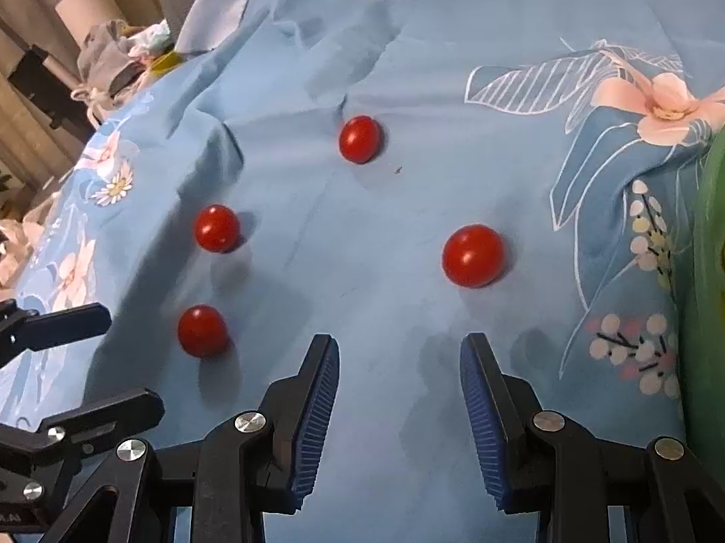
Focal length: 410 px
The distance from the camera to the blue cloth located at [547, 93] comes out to 22.5 cm.
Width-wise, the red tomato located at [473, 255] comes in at 2.7 cm.
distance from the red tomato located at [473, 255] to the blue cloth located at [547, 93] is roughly 12.1 cm
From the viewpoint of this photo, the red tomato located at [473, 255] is 17.5 cm away.
